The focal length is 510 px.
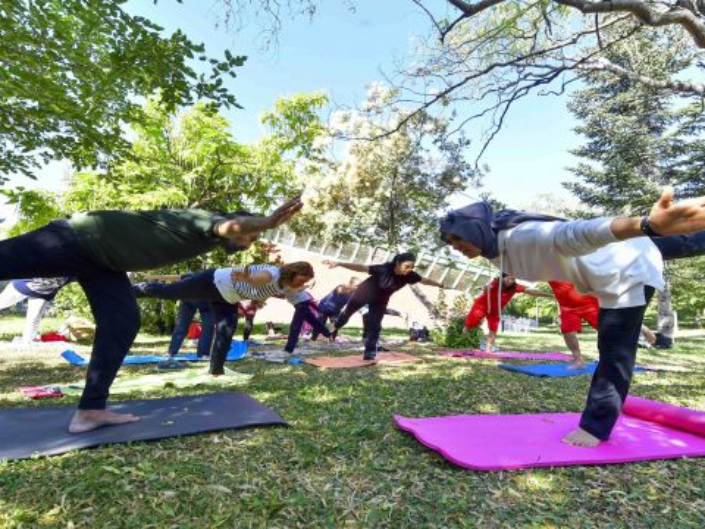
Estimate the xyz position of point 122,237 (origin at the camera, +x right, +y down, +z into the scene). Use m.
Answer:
(-1.44, -0.17, 3.14)

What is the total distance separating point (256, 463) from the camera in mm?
2952

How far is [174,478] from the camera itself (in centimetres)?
268

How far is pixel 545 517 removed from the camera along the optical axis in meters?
2.49

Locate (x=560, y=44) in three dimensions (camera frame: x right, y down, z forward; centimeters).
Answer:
(279, -295, 697)

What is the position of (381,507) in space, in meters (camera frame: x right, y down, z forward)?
(0.14, 1.20, 2.54)

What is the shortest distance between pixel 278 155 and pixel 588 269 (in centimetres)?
1025

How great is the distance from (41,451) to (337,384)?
312 centimetres

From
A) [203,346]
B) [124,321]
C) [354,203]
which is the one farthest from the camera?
[354,203]

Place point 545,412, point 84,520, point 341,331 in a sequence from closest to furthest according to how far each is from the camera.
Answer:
point 84,520 → point 545,412 → point 341,331

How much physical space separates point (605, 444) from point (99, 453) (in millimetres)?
3239

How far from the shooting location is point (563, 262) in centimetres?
327

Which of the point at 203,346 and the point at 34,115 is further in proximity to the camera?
the point at 203,346

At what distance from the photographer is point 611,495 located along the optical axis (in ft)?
9.07

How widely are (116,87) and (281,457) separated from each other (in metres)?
5.81

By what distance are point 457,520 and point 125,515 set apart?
5.09 ft

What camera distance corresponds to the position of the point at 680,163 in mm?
20699

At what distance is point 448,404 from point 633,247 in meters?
2.04

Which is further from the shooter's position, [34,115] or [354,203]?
[354,203]

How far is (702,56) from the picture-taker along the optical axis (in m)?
7.70

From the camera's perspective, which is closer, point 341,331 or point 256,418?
point 256,418

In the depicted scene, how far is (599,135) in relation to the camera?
21469mm

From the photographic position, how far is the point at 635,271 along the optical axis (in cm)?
348
